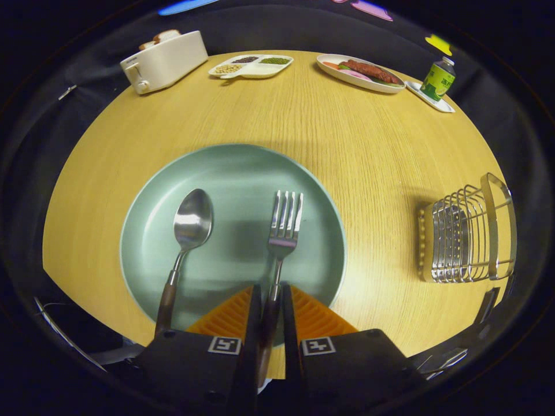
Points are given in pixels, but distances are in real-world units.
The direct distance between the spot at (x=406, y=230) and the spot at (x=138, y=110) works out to 53.7cm.
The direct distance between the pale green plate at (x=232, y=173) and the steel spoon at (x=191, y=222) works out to 6.9cm.
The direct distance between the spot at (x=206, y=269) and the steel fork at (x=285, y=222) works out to 8.8cm.
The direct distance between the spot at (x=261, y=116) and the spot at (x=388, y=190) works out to 19.2cm.
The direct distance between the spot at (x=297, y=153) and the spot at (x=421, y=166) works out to 17.0cm.
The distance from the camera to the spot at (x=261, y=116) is 23.0cm.
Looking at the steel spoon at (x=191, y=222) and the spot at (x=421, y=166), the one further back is the spot at (x=421, y=166).
